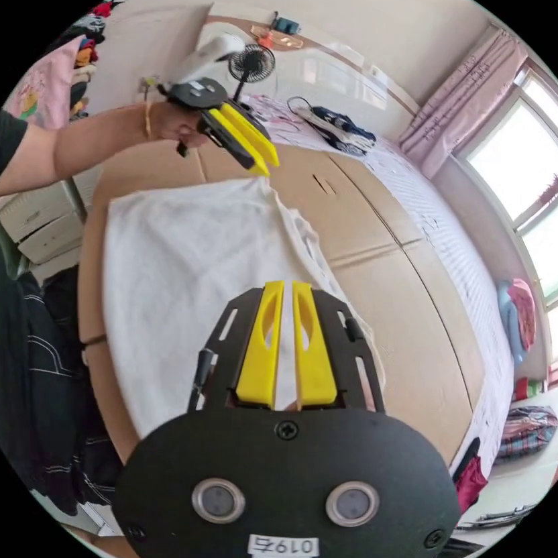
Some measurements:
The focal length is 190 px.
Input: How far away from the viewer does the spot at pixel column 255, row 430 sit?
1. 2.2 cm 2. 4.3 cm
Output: 2. 4.3 cm
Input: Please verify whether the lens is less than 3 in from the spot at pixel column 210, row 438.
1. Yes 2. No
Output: 1. Yes
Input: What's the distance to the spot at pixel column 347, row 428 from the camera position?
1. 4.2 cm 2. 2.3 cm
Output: 1. 4.2 cm
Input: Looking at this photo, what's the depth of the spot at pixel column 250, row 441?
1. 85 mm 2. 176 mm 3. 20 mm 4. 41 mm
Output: 4. 41 mm
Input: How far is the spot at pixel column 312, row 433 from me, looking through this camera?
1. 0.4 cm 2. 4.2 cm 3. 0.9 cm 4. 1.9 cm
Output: 2. 4.2 cm
